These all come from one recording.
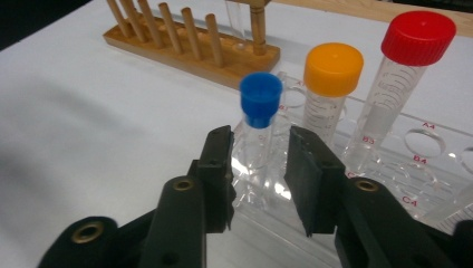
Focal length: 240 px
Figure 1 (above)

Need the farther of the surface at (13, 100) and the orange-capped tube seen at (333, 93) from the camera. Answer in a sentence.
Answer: Of the two, the surface at (13, 100) and the orange-capped tube seen at (333, 93), the farther is the surface at (13, 100).
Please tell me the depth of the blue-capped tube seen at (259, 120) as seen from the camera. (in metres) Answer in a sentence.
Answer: The camera is separated from the blue-capped tube seen at (259, 120) by 0.096 m.
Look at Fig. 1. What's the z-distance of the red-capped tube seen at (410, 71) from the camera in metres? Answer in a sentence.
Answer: The distance between the lens and the red-capped tube seen at (410, 71) is 0.094 m.
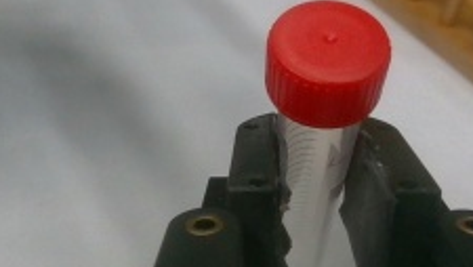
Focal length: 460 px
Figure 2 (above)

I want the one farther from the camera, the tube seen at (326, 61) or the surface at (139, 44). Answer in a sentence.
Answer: Seen from the camera, of the tube seen at (326, 61) and the surface at (139, 44) the further one is the surface at (139, 44).
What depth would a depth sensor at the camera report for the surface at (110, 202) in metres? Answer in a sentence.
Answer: Measured from the camera, the surface at (110, 202) is 0.225 m away.
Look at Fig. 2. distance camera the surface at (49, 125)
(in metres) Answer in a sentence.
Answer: The surface at (49, 125) lies at roughly 0.254 m from the camera.
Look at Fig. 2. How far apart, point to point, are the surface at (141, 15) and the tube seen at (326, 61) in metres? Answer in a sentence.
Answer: The surface at (141, 15) and the tube seen at (326, 61) are 0.268 m apart.
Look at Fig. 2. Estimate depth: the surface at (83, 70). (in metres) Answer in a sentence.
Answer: The surface at (83, 70) appears at a camera distance of 0.278 m.
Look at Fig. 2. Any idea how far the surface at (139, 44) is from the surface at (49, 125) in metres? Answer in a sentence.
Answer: The distance from the surface at (139, 44) to the surface at (49, 125) is 0.074 m.
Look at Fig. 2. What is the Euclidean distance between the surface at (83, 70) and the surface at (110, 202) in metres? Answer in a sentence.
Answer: The 3D distance between the surface at (83, 70) and the surface at (110, 202) comes to 0.094 m.
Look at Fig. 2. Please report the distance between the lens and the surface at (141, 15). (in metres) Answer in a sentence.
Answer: Seen from the camera, the surface at (141, 15) lies at a depth of 0.307 m.
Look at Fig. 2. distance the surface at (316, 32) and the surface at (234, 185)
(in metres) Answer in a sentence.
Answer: From the surface at (316, 32) to the surface at (234, 185) it is 0.029 m.
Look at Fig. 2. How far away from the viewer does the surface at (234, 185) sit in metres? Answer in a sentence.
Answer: From the lens, the surface at (234, 185) is about 0.076 m away.
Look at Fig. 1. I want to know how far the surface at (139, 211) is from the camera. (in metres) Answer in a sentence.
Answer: The camera sees the surface at (139, 211) at a depth of 0.189 m.
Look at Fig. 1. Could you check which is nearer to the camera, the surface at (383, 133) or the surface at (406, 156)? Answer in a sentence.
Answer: Between the surface at (383, 133) and the surface at (406, 156), the lens is nearest to the surface at (383, 133).
